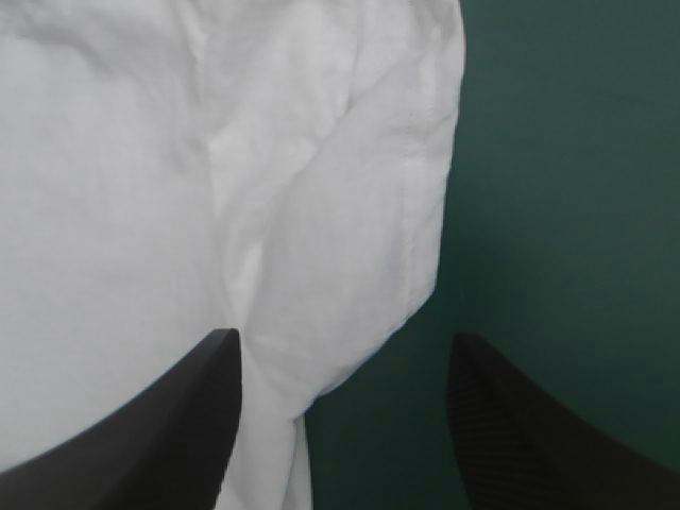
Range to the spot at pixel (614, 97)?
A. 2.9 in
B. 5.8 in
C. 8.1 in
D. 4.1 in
C

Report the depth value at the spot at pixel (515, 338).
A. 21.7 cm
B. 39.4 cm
A

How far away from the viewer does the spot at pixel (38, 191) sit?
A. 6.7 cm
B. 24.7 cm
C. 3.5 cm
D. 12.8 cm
B

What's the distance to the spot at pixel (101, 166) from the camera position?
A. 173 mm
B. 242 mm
B

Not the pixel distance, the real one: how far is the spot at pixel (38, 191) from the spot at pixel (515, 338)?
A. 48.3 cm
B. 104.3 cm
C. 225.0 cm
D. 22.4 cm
D

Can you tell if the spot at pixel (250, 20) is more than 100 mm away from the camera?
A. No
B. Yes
B

